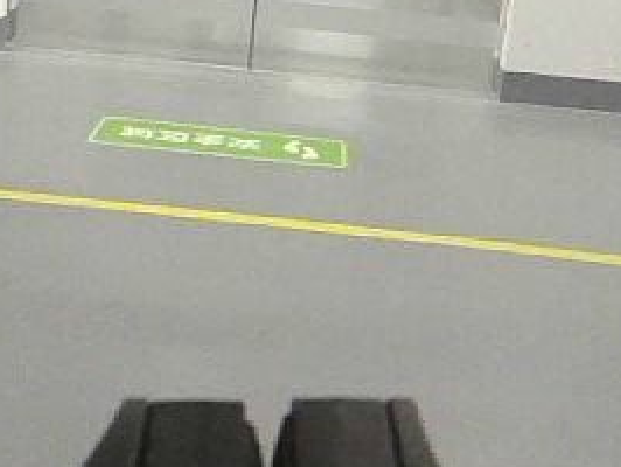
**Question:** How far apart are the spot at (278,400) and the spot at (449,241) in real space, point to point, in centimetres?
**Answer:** Best guess: 92.9 cm.

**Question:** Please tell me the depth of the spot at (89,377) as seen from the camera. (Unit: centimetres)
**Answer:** Estimated at 204.1 cm.

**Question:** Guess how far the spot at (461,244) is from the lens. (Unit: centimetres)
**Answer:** Somewhere near 282.4 cm.

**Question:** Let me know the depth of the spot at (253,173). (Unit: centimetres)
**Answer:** Approximately 313.9 cm.

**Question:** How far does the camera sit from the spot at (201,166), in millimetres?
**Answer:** I'd estimate 3161 mm.

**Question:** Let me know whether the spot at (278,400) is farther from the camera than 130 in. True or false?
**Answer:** False

